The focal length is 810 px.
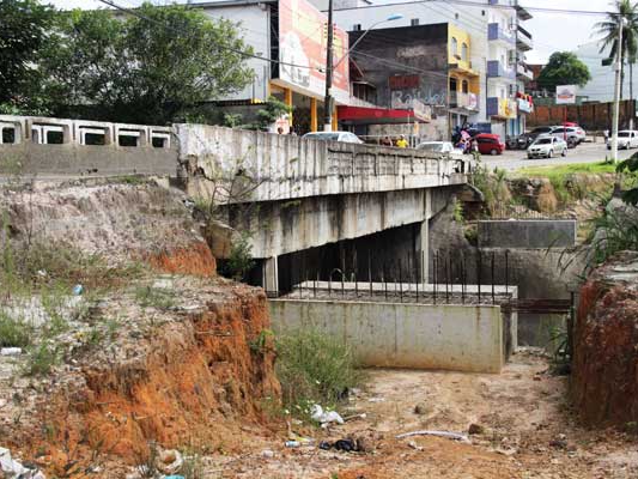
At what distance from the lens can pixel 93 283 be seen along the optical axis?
9436 mm

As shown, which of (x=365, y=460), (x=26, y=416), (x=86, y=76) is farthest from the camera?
(x=86, y=76)

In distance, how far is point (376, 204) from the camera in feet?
73.6

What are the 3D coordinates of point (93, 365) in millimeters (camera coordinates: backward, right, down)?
(-6371, -1756, 986)

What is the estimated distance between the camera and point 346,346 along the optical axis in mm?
14064

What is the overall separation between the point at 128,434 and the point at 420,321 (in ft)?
30.9

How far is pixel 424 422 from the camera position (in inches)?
454

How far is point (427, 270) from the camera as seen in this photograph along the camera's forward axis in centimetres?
2835

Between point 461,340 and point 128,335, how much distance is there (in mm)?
8731

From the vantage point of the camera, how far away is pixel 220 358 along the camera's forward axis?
846cm

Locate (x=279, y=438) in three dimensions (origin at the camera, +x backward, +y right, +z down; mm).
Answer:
(-7914, -384, 1940)

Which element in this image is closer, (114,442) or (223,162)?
(114,442)

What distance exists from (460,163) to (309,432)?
2247cm

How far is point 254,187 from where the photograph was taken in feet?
48.4

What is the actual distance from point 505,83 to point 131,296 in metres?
64.2

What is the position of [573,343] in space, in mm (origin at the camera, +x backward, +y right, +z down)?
(-12676, 4000, 1624)

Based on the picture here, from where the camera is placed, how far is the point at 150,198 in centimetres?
1233

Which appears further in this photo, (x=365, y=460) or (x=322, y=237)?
(x=322, y=237)

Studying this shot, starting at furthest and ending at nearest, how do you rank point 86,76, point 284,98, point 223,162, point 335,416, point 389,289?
point 284,98 > point 86,76 > point 389,289 > point 223,162 > point 335,416

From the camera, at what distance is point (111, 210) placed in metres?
11.4

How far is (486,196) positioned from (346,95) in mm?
19609

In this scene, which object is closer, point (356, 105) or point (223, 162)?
point (223, 162)

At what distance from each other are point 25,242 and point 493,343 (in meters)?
8.40
